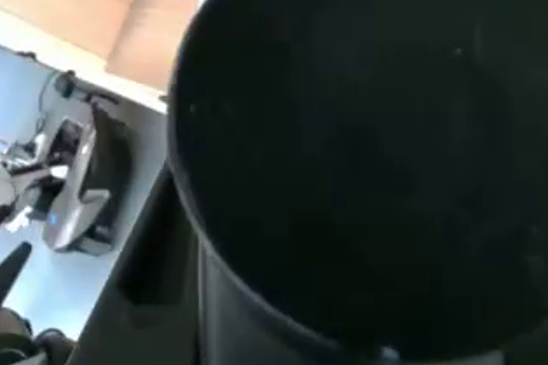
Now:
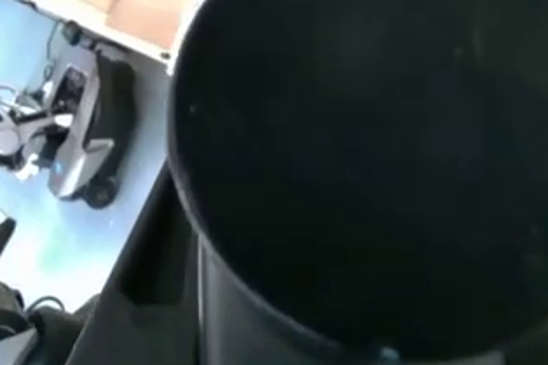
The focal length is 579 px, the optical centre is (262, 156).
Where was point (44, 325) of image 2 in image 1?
[51, 350]
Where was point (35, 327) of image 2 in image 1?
[44, 351]
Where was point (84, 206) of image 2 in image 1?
[79, 257]
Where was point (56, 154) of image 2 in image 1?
[51, 206]
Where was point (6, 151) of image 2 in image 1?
[0, 202]
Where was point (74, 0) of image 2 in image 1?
[75, 49]
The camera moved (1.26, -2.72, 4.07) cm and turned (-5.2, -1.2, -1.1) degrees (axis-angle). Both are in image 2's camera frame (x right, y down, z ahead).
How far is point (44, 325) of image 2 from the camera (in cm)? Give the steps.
Match in image 1: (51, 350)
Lens distortion: small
With the camera's turn undone = (51, 350) rotated by (5.2, 1.2, 1.1) degrees = (67, 288)
Parallax in y = 288 - 325 = -37 px
Pixels from centre = 288 - 156 = 132 px
Depth = (focal length * move down - pixels from centre * move ahead) / parallax = (579 * (-2.72) - 132 * 4.07) / (-37) = (-1574.88 - 537.24) / (-37) = -2112.12 / (-37) = 57.1 cm
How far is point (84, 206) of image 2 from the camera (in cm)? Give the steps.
Match in image 1: (79, 257)
Lens distortion: small
With the camera's turn undone = (79, 257) rotated by (5.2, 1.2, 1.1) degrees = (93, 200)
Parallax in x = 93 - 84 = 9 px, too small to triangulate
Estimated depth: about 237.4 cm
